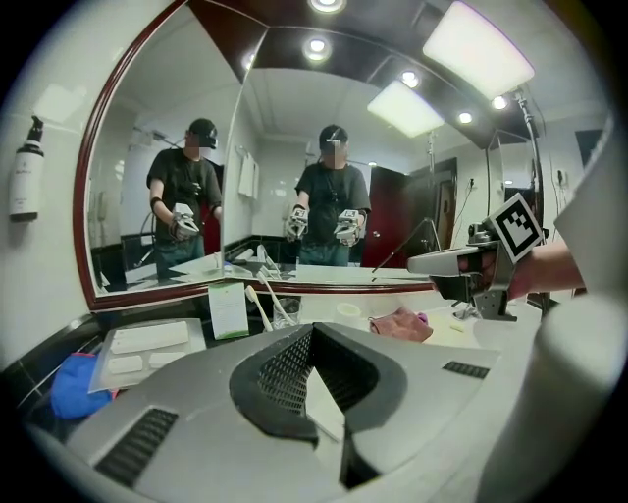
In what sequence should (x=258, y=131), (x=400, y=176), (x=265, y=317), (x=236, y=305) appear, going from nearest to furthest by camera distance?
(x=265, y=317) → (x=236, y=305) → (x=258, y=131) → (x=400, y=176)

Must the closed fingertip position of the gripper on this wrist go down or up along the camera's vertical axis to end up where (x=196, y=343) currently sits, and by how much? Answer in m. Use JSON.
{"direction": "down", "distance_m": 0.157}

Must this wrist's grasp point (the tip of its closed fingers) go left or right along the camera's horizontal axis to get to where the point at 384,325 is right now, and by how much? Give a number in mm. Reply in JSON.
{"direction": "right", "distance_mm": 223}

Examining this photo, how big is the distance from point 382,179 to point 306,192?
1309 millimetres

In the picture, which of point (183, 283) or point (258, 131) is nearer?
point (183, 283)

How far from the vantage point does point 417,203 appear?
174.5 cm

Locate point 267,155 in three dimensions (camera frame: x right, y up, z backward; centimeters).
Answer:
(-52.1, 115.0, -161.0)

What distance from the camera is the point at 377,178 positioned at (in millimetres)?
1661

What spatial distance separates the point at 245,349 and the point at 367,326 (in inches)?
18.67

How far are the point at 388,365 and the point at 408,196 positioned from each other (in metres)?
2.30

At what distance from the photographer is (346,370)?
0.06 meters

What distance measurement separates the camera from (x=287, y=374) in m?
0.07

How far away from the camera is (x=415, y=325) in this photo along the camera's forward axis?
358mm

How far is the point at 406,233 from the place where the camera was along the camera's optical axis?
1.84m

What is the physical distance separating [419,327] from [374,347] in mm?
442

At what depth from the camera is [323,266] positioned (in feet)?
3.53

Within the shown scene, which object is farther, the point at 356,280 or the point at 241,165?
the point at 241,165

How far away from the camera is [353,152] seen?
179.9cm

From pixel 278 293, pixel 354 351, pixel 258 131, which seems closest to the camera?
pixel 354 351

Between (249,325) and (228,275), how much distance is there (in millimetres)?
162

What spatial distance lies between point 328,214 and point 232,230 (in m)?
0.77

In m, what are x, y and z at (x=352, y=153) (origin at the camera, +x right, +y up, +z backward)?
(0.602, 1.339, -1.824)

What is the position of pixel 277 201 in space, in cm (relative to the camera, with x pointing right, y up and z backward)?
(-39.8, 57.7, -173.8)

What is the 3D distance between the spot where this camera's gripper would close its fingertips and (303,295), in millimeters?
327

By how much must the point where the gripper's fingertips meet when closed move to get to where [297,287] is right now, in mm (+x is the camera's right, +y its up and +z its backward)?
(-43, -59, -314)

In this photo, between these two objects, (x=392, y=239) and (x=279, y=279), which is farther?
(x=392, y=239)

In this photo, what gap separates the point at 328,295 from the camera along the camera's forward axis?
435mm
